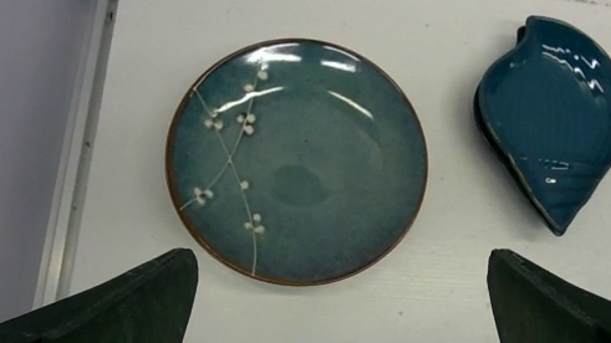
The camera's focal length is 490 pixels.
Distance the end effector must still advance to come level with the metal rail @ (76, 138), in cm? 23.8
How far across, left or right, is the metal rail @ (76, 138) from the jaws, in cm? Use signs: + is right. -24.8
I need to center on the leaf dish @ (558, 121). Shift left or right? right
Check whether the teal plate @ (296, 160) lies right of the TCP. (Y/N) N
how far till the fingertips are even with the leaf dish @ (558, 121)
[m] 0.279
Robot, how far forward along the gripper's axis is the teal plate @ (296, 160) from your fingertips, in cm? 21.5
